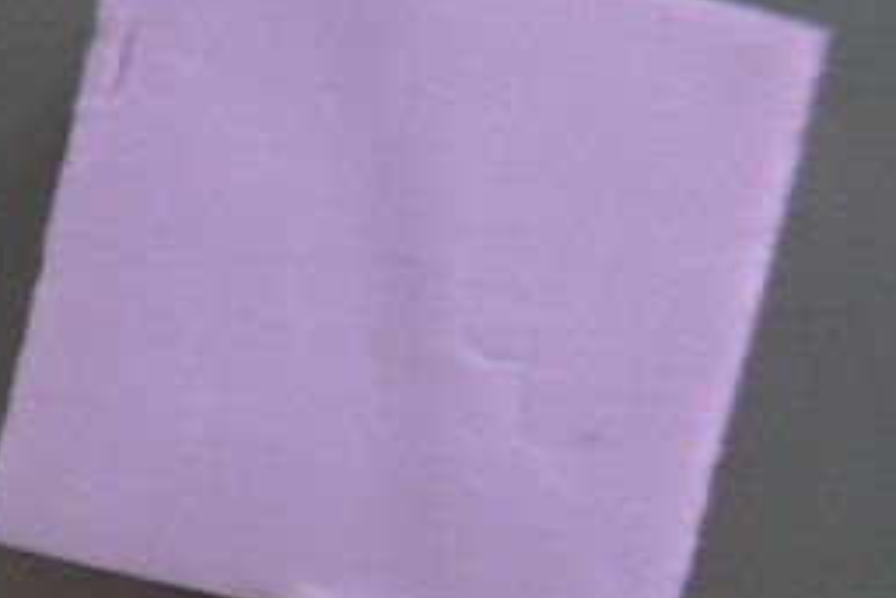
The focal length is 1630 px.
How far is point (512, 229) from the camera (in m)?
0.142
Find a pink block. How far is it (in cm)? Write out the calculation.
Position in the image: (400, 326)
Edge pixels: (54, 198), (742, 359)
Span in pixels = sqrt((742 - 54)**2 + (359 - 198)**2) = 707 px
Actual span ~ 6.2 cm
Depth = focal length * actual span / span in pixels = 1630 * 6.2 / 707 = 14.3 cm
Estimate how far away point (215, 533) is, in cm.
14.3
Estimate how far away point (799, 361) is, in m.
0.204
